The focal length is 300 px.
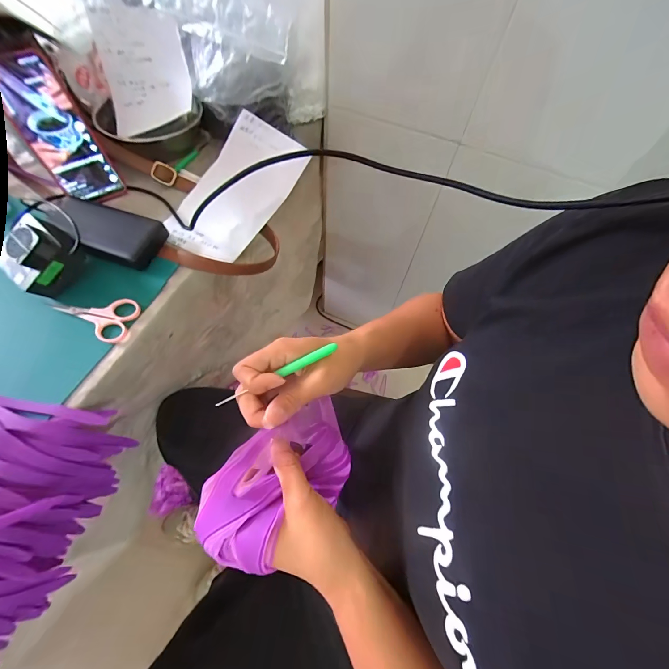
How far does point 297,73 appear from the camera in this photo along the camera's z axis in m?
0.482

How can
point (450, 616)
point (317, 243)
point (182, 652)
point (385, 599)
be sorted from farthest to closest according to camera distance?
point (317, 243) → point (182, 652) → point (385, 599) → point (450, 616)

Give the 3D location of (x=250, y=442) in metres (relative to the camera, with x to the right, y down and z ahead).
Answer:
(-0.072, 0.093, 0.257)

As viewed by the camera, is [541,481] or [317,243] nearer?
[541,481]

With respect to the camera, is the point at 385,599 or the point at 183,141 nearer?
the point at 385,599

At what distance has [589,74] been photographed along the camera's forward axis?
1.545ft

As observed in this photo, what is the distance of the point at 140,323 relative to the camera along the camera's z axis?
362 millimetres

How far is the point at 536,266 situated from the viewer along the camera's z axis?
233mm

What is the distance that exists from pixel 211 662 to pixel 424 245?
97.6 cm

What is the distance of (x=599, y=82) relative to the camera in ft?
1.590

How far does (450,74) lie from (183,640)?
1017mm

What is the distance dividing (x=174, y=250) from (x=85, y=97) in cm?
37.4

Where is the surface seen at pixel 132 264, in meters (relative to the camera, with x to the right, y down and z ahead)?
(-0.266, -0.092, 0.390)

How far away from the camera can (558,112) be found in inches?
21.05

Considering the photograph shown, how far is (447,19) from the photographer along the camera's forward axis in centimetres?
34.2

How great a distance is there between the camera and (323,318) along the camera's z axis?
3.980 feet

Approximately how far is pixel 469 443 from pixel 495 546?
63 mm

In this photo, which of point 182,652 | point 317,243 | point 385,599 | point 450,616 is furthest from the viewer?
point 317,243

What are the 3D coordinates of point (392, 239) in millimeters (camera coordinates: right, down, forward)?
(161, -263, 818)

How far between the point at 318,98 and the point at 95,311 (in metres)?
0.499

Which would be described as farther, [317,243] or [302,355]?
[317,243]

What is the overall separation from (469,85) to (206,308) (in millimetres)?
543

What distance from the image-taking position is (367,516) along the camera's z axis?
0.350 metres
